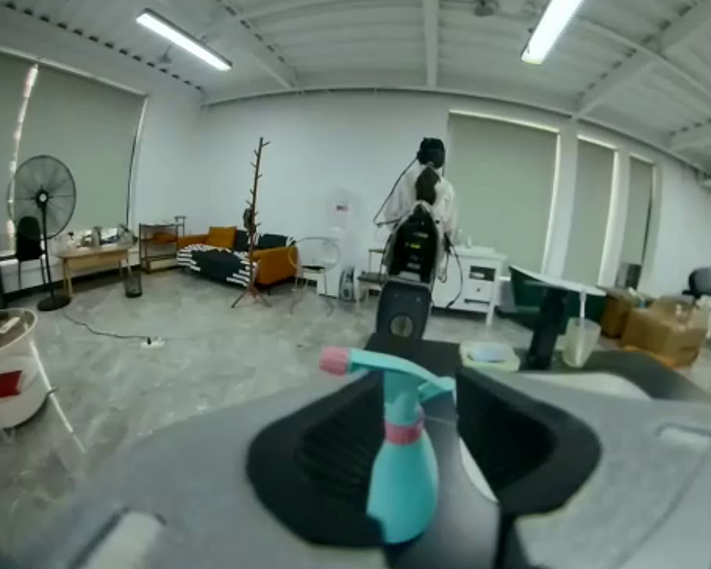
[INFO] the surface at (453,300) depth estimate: 2.36 m
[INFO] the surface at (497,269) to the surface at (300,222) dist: 2.45 m
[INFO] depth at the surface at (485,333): 2.11 m
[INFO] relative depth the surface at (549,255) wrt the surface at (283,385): 1.01 m
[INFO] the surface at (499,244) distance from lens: 2.61 m
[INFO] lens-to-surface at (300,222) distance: 3.05 m
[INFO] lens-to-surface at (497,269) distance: 2.16 m
